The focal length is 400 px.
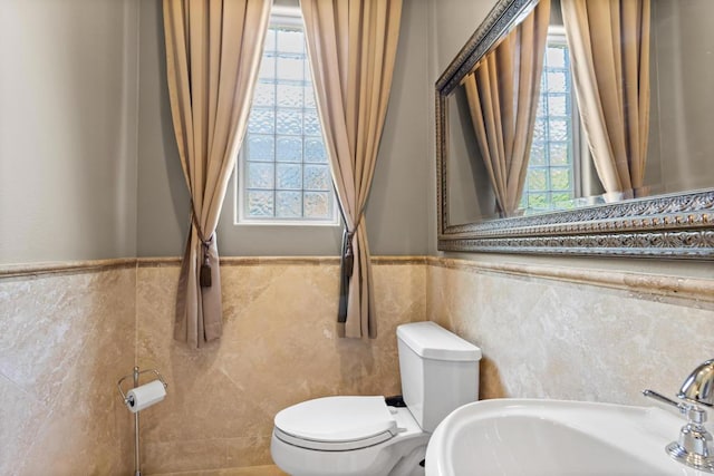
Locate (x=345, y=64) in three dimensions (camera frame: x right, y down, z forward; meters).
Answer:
(-0.06, -0.87, 2.00)

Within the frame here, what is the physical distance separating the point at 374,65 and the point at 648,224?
62.3 inches

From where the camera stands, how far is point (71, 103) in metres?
1.36

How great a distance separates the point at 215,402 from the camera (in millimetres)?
1902

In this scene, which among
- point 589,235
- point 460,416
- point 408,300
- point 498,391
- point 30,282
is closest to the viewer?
point 460,416

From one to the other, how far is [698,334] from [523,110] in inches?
30.1

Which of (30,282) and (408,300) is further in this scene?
(408,300)

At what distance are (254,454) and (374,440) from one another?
2.65 feet

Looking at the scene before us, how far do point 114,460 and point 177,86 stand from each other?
165 cm

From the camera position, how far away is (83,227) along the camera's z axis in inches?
56.5

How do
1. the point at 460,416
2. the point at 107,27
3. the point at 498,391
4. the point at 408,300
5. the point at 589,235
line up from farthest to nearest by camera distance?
1. the point at 408,300
2. the point at 107,27
3. the point at 498,391
4. the point at 589,235
5. the point at 460,416

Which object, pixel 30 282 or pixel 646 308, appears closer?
pixel 646 308

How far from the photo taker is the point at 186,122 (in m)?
1.85

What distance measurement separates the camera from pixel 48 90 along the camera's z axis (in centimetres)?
123

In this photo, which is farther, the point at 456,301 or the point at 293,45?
the point at 293,45

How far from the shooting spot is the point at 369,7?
2.02m

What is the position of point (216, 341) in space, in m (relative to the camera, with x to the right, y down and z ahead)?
(-0.67, 0.49, 1.91)

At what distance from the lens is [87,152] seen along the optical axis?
1459 mm

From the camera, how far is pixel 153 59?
6.29ft

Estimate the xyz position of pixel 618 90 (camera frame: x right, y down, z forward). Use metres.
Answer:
(0.55, -0.31, 0.83)

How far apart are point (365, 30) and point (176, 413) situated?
80.9 inches

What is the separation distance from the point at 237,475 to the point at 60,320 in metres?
1.13

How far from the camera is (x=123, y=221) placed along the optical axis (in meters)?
1.76
